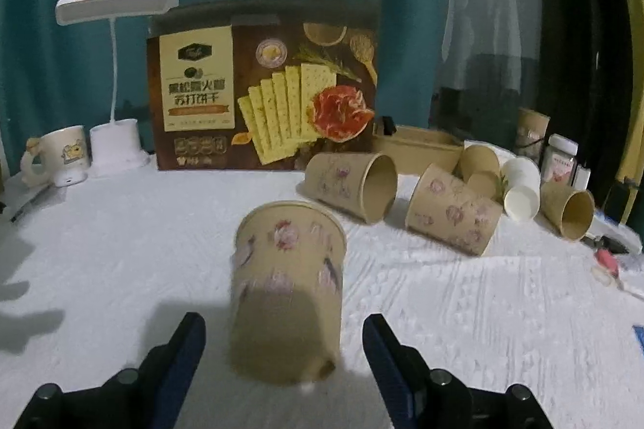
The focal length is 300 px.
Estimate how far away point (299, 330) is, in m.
0.121
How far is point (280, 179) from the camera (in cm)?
40.5
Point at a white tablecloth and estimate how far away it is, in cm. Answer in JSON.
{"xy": [131, 253], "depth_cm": 25.4}
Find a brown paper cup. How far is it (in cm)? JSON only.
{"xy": [287, 287], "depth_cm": 13.1}
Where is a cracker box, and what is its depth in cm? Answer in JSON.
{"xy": [263, 89], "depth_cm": 36.9}
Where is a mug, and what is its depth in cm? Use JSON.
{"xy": [59, 153], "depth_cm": 40.1}
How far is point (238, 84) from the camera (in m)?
0.367
